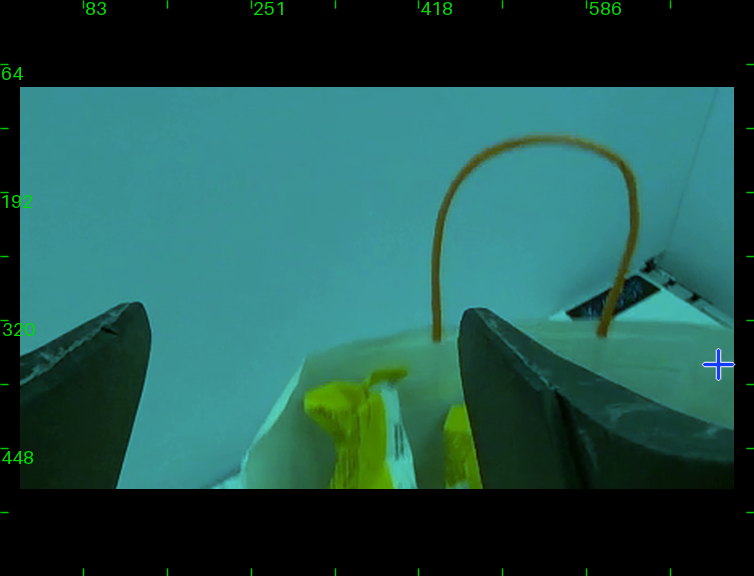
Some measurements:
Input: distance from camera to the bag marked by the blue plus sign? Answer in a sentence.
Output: In this image, the depth of the bag marked by the blue plus sign is roughly 26.8 cm.
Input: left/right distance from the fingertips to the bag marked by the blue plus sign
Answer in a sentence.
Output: The side offset from the fingertips to the bag marked by the blue plus sign works out to 17.5 cm to the right.
